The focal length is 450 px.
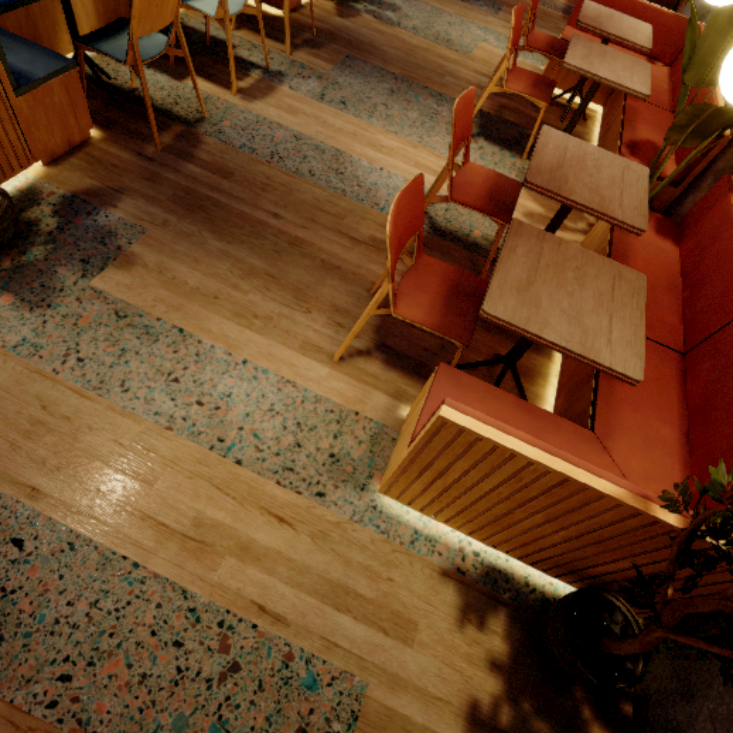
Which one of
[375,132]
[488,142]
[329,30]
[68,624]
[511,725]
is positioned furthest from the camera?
[329,30]

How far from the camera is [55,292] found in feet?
7.27

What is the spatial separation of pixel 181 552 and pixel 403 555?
899mm

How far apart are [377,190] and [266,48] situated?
5.56 feet

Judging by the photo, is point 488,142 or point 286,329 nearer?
point 286,329

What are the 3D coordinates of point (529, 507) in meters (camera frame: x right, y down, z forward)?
(0.56, 0.49, 1.60)

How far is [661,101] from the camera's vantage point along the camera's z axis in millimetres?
4123

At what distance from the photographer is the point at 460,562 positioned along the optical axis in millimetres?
1961

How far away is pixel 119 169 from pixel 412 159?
2.10m

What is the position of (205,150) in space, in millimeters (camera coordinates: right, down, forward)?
(-1111, -1484, 3075)

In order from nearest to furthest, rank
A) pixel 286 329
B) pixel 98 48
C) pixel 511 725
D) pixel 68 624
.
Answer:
pixel 68 624, pixel 511 725, pixel 286 329, pixel 98 48

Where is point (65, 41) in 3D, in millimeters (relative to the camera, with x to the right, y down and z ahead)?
(-2191, -2360, 3205)

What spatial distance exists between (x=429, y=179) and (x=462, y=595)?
286 cm

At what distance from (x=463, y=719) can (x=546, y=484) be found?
0.96 meters

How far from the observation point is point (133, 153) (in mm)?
2899

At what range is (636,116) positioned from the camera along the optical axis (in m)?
3.82

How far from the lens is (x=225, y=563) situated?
1.74 m

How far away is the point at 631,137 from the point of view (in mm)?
3583

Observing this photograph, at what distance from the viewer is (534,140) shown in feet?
13.7

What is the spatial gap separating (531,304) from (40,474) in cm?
206

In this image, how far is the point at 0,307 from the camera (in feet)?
6.89

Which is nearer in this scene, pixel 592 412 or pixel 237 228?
pixel 592 412

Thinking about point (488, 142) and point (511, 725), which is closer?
point (511, 725)
